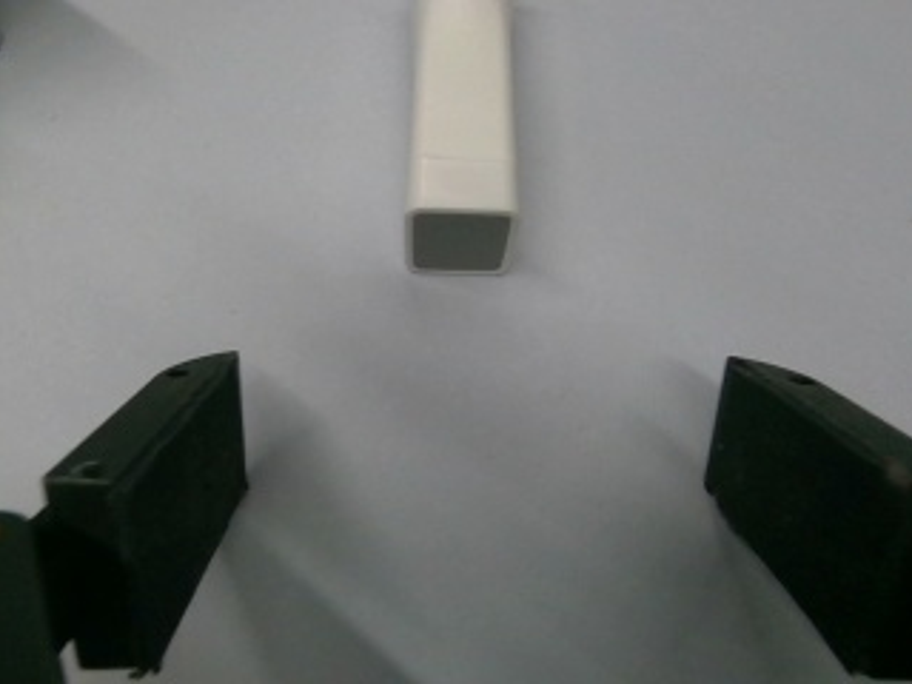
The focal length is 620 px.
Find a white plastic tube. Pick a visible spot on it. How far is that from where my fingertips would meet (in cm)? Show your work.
Where the fingertips would meet: pixel (464, 377), depth ≈ 11.2 cm
White plastic tube: pixel (463, 161), depth ≈ 10.9 cm
Forward = object depth - fingertip depth = 10.9 - 11.2 = -0.3 cm
Right of the fingertips ≈ 0.0 cm
Down from the fingertips ≈ -3.8 cm
Total distance = √(forward² + right² + down²) = √((-0.3)² + 0.0² + (-3.8)²) = 3.8 cm
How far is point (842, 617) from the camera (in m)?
0.066
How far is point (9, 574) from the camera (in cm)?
5.1
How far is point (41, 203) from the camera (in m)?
0.131
